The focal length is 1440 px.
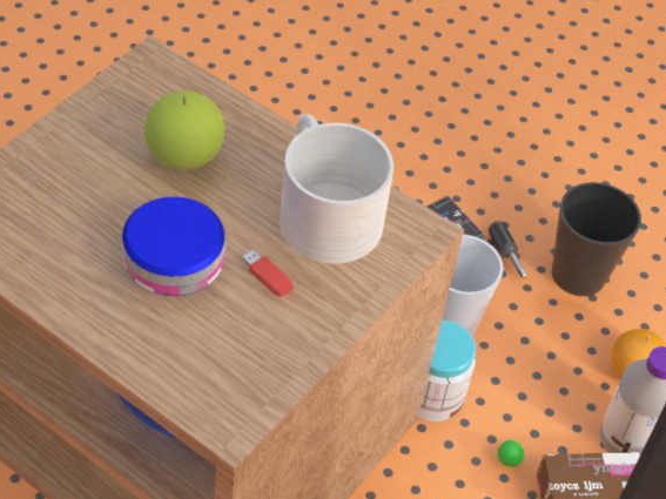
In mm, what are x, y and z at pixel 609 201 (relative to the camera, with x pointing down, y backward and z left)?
(-53, -1598, -303)

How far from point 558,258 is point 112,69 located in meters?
0.552

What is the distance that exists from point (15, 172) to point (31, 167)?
0.014 metres

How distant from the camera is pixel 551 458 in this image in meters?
1.443

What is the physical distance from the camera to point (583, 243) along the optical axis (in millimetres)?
1543

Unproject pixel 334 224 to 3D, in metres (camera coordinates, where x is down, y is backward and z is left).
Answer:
(-0.020, -1.185, -0.001)

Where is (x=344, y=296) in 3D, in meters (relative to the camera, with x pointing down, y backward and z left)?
(0.039, -1.205, -0.010)

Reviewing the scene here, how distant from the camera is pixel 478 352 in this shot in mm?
1566

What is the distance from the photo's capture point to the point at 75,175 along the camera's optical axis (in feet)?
4.141

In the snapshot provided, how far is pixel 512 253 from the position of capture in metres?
1.638

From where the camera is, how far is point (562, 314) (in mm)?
1609

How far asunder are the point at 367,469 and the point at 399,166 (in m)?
0.431

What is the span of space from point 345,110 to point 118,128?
52.3 centimetres

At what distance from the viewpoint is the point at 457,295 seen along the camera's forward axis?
4.846ft

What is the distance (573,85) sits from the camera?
1839 millimetres

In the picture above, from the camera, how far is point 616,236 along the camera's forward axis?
1.613 m

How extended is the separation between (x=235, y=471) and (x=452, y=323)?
0.428 metres
